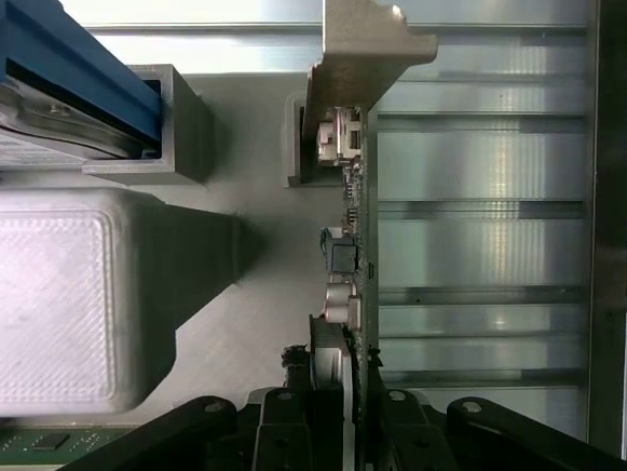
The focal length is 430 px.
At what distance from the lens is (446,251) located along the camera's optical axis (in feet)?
0.642

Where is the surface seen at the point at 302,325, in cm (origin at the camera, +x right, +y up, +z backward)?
(-0.5, -4.1, -19.2)

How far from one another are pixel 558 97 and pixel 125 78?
18.0cm

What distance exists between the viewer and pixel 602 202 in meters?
0.180

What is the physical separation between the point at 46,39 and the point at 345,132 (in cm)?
7.1

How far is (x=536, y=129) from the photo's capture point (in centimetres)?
19.3

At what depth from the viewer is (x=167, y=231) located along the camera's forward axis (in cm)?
6.5

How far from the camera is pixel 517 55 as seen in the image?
0.192 meters

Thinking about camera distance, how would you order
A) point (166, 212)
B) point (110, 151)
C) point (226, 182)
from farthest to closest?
point (226, 182), point (110, 151), point (166, 212)

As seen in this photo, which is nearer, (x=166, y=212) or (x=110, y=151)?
(x=166, y=212)

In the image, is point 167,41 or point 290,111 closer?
point 290,111

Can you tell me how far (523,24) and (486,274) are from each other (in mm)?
114

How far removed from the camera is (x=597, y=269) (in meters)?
0.182

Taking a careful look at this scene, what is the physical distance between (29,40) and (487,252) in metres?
0.183

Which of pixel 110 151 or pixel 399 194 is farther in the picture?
pixel 399 194

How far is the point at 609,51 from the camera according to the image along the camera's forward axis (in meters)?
0.177

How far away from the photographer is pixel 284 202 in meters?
0.190

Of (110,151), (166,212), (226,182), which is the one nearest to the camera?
(166,212)

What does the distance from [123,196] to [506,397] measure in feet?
0.661

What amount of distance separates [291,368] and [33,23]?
0.345ft

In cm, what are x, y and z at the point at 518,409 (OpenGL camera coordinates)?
(9.6, -8.2, -19.8)

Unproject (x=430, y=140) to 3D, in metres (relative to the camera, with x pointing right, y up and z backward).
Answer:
(0.053, 0.043, -0.194)

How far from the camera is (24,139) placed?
11.0 centimetres
